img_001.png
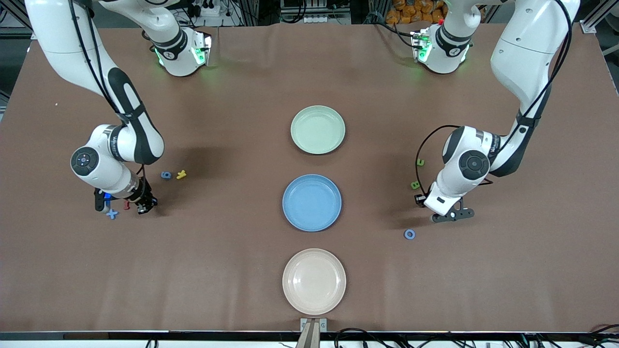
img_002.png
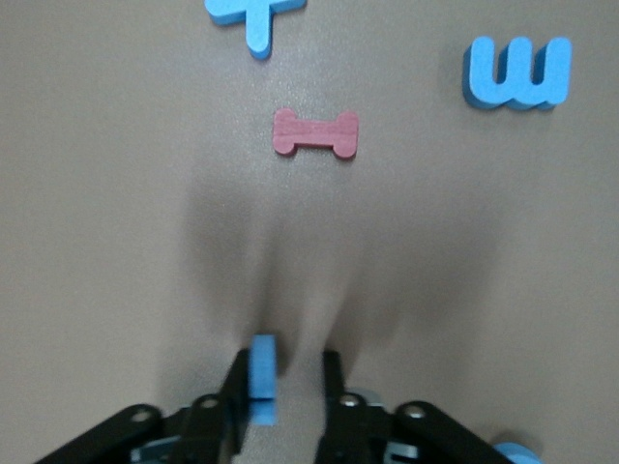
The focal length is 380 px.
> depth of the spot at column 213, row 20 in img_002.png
14.2 centimeters
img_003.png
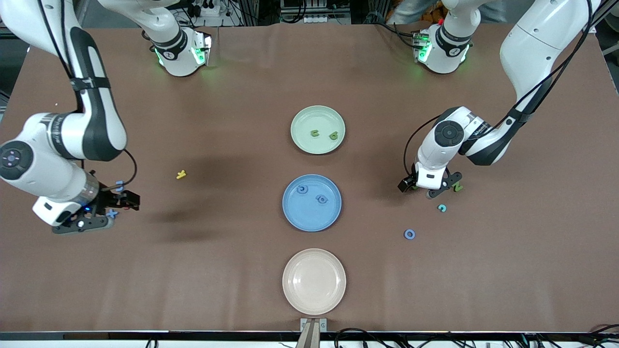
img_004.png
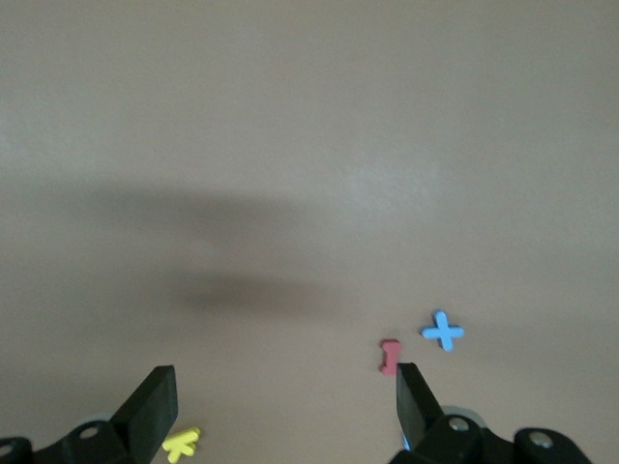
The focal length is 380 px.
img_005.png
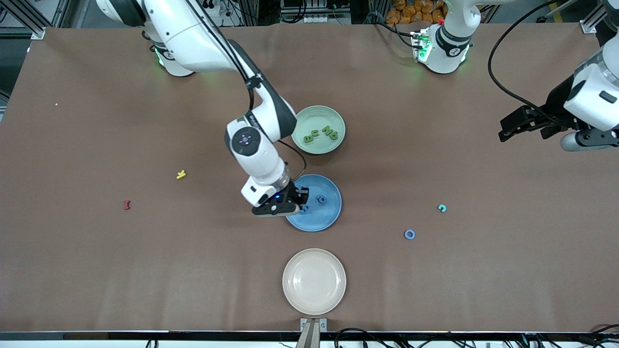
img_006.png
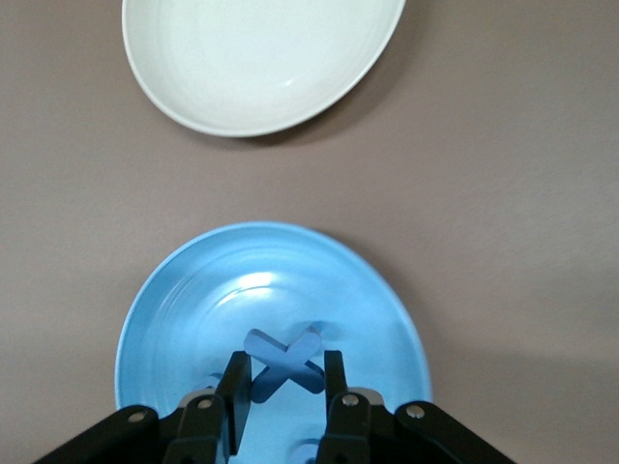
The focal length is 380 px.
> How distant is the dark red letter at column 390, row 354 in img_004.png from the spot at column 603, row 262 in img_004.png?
22.1 centimeters
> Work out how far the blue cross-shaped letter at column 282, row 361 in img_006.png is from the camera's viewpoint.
14.8 centimeters
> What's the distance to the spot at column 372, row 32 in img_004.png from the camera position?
31.9 centimeters
